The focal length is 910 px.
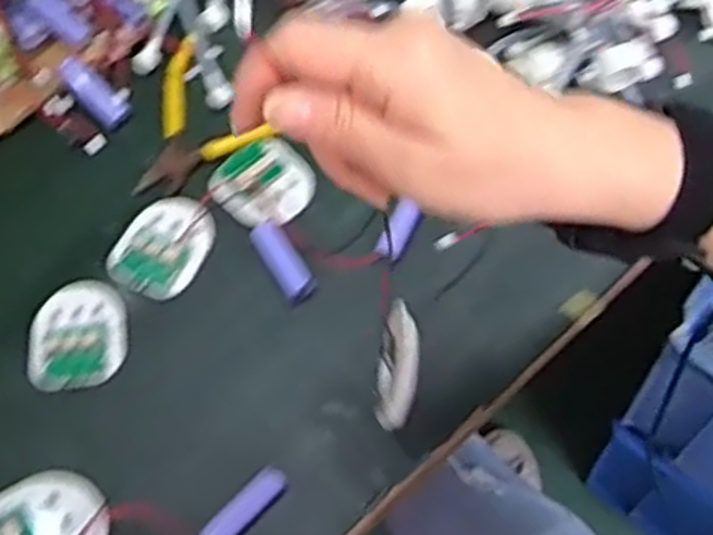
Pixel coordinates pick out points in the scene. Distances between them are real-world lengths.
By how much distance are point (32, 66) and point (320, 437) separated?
0.313m

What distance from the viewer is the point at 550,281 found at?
0.511m

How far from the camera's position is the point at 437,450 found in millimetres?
477

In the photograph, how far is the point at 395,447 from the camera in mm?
478

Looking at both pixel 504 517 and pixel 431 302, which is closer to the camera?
pixel 431 302

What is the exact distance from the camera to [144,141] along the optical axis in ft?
1.902

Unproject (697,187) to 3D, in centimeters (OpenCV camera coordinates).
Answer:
(12.9, -3.0, 34.6)

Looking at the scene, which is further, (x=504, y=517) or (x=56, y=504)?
(x=504, y=517)

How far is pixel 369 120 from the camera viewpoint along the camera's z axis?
30.2 cm

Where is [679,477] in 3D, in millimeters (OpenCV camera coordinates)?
(342, 222, 971)

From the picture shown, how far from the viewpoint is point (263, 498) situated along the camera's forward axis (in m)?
0.464

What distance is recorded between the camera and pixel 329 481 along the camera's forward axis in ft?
1.532

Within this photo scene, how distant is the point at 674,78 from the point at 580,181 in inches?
10.90

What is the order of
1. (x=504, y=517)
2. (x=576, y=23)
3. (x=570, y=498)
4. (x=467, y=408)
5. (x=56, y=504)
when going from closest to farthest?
(x=56, y=504) < (x=467, y=408) < (x=576, y=23) < (x=504, y=517) < (x=570, y=498)

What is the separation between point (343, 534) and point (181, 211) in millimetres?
214

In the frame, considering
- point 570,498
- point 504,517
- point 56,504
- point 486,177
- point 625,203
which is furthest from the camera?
point 570,498

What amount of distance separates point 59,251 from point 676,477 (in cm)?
71.1

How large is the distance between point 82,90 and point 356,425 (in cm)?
27.9

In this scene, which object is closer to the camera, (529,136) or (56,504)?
(529,136)

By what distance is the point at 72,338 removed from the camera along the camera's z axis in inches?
20.03

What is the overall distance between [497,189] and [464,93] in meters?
0.034

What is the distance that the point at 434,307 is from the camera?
1.653ft

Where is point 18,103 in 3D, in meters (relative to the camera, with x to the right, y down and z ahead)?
(-0.214, -0.104, 0.578)
